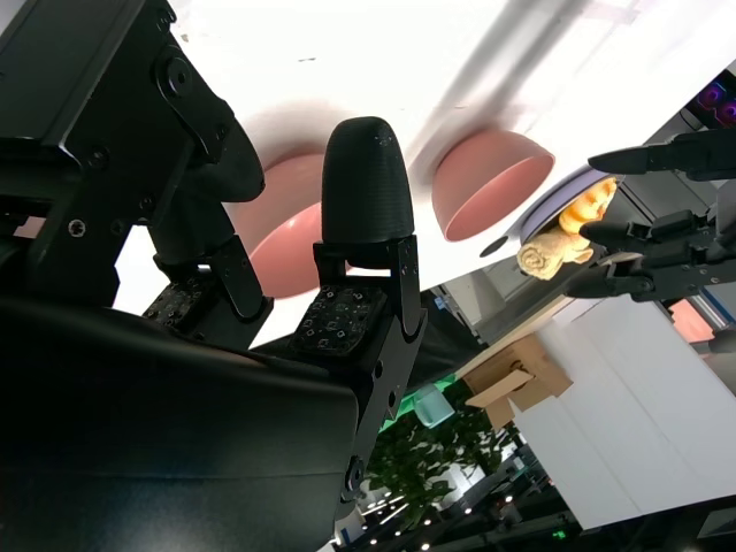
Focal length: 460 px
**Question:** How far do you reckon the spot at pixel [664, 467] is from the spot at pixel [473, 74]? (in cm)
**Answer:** 231.3 centimeters

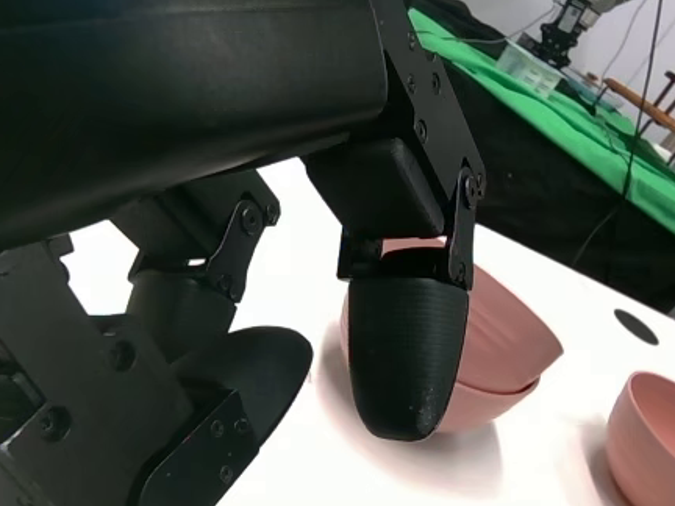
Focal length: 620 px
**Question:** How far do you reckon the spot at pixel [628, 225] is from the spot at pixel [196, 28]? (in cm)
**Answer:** 114.1 centimeters

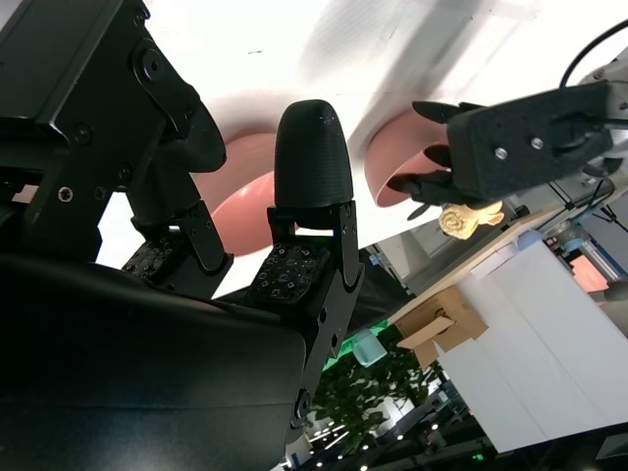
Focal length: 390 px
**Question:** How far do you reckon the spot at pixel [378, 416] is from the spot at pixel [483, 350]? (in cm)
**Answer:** 227.1 centimeters

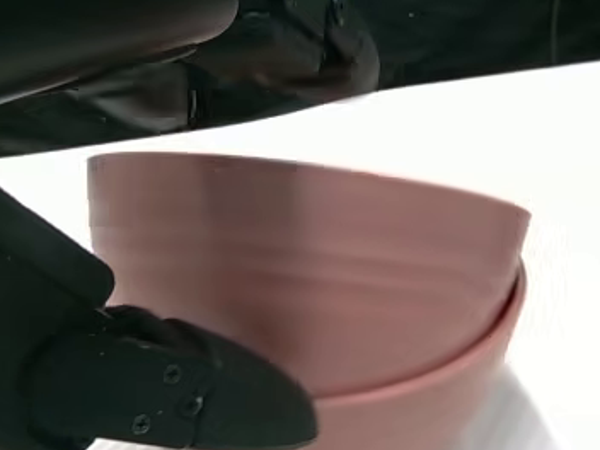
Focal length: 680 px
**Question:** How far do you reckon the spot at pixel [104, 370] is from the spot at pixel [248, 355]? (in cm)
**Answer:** 2.9 centimeters

